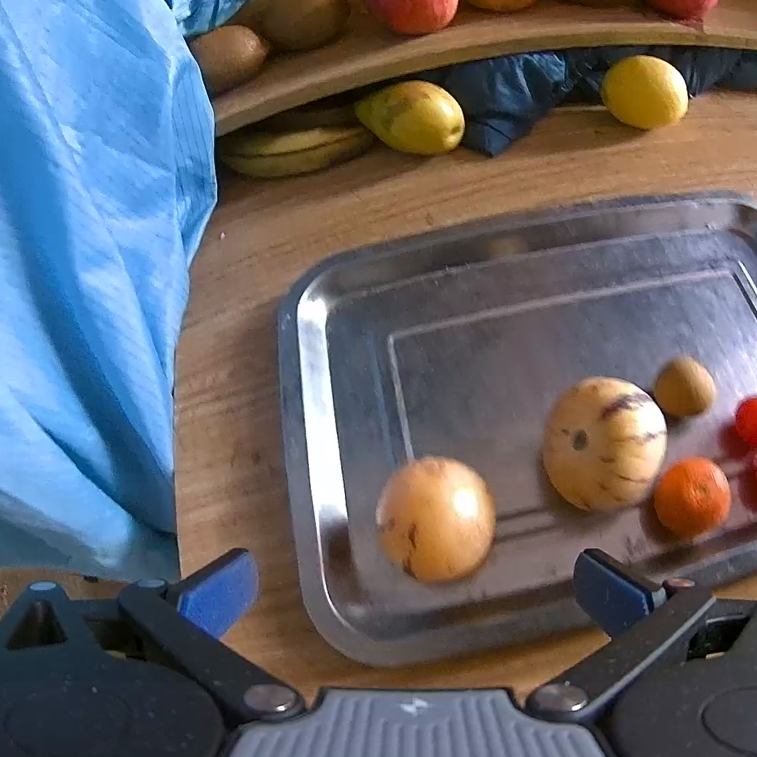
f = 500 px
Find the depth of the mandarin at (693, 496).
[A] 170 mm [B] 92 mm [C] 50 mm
[A]

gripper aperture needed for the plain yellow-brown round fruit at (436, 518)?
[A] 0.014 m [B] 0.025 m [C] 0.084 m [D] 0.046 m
[D]

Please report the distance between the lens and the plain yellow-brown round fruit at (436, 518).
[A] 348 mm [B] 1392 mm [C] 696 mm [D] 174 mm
[D]

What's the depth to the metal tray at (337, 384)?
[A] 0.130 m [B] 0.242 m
[B]

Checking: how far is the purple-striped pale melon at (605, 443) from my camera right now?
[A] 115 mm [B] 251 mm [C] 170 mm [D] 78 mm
[C]

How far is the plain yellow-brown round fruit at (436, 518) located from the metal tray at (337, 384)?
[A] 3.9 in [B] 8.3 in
[A]

